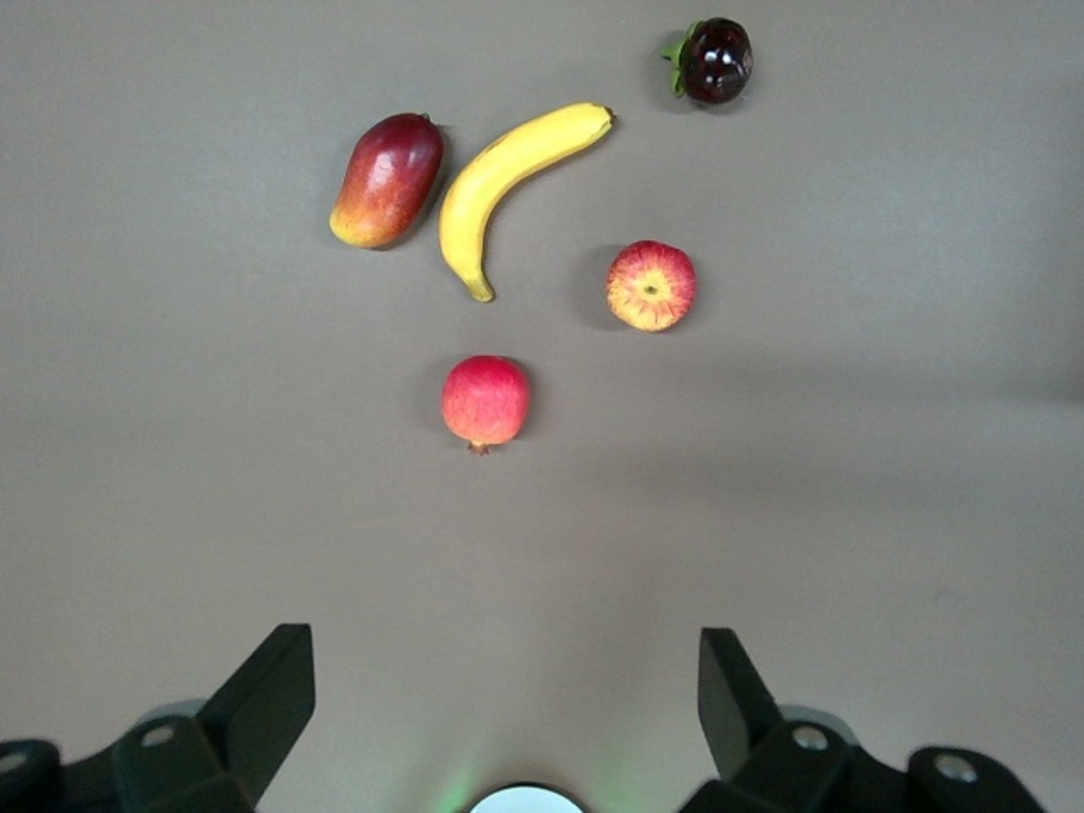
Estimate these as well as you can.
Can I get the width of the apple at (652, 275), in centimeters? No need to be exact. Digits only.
7
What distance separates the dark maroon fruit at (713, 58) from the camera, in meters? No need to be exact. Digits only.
0.50
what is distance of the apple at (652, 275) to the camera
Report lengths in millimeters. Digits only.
525
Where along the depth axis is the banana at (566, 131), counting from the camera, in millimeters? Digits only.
531
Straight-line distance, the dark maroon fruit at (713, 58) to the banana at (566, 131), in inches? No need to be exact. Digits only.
5
